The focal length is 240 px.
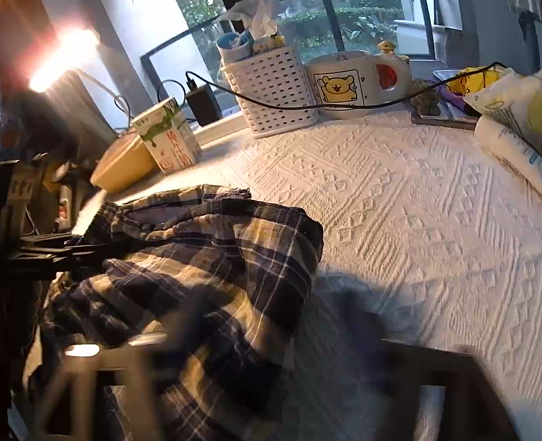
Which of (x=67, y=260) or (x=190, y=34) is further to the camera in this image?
(x=190, y=34)

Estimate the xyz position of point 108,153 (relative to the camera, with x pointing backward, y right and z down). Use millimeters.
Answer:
(-374, -312, -130)

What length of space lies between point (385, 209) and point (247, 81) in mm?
222

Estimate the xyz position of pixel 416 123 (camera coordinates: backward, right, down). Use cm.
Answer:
(-22.8, 16.9, -11.5)

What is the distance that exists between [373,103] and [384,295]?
24.8 cm

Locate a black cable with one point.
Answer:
[315,106]

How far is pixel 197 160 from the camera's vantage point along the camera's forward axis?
34.3 centimetres

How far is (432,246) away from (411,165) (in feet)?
0.294

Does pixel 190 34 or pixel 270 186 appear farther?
pixel 190 34

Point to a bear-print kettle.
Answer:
[355, 82]

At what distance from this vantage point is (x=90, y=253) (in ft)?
0.549

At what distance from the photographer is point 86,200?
43.2cm

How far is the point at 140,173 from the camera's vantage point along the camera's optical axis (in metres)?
0.356

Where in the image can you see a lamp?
(61, 59)

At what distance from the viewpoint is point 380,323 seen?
114 millimetres

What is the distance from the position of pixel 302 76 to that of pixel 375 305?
262 mm

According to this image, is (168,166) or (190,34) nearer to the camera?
(168,166)

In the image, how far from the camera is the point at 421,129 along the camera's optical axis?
218 mm

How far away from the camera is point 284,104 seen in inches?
11.06

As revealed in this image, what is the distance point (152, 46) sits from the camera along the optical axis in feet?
4.652
